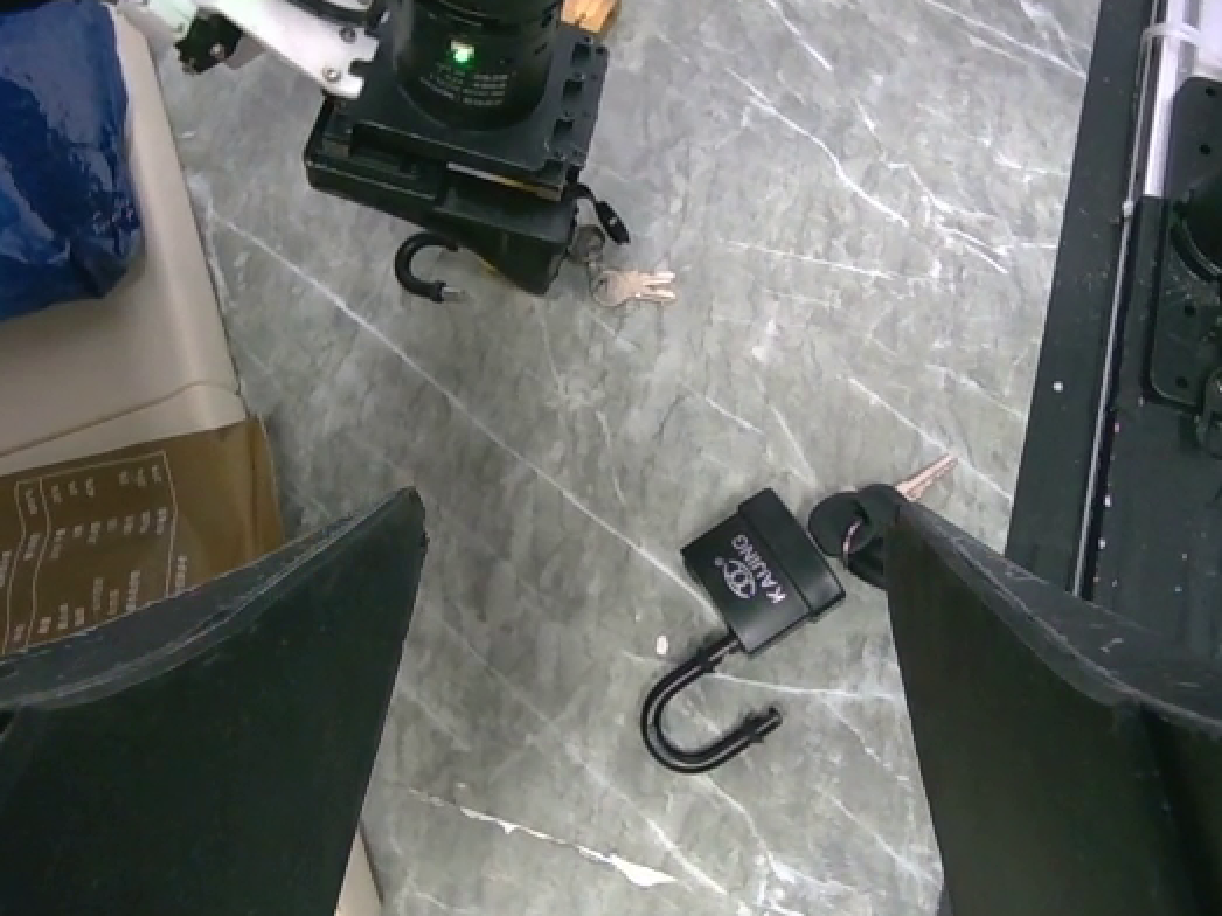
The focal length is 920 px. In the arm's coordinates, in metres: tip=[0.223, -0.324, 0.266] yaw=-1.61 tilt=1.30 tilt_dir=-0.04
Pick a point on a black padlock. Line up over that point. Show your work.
Black padlock: at (762, 568)
Going straight down, the gripper lands at: (660, 693)
Error right in the image ≈ 0.040 m
Error up in the image ≈ 0.049 m
Image right, in the arm's axes = (cos(yaw), sin(yaw)) = (cos(-1.61), sin(-1.61)) = (-0.039, -0.999)
Image up, in the arm's axes = (-sin(yaw), cos(yaw)) = (0.999, -0.039)
Move = error right × image right + error up × image up = 0.040 × (-0.039, -0.999) + 0.049 × (0.999, -0.039) = (0.047, -0.042) m
New position = tip + move = (0.223, -0.324) + (0.047, -0.042) = (0.270, -0.366) m
Distance to move = √(0.047² + (-0.042)²) = 0.063 m
Lined up to begin with (within 0.02 m)? 0.063 ≥ 0.02, so no
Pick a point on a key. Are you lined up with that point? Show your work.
Key: at (615, 288)
Going straight down, the gripper lands at: (660, 693)
Error right in the image ≈ -0.027 m
Error up in the image ≈ 0.190 m
Image right, in the arm's axes = (cos(yaw), sin(yaw)) = (cos(-1.61), sin(-1.61)) = (-0.039, -0.999)
Image up, in the arm's axes = (-sin(yaw), cos(yaw)) = (0.999, -0.039)
Move = error right × image right + error up × image up = -0.027 × (-0.039, -0.999) + 0.190 × (0.999, -0.039) = (0.191, 0.020) m
New position = tip + move = (0.223, -0.324) + (0.191, 0.020) = (0.414, -0.304) m
Distance to move = √(0.191² + 0.020²) = 0.192 m
Lined up (within 0.02 m)? 0.192 ≥ 0.02, so no
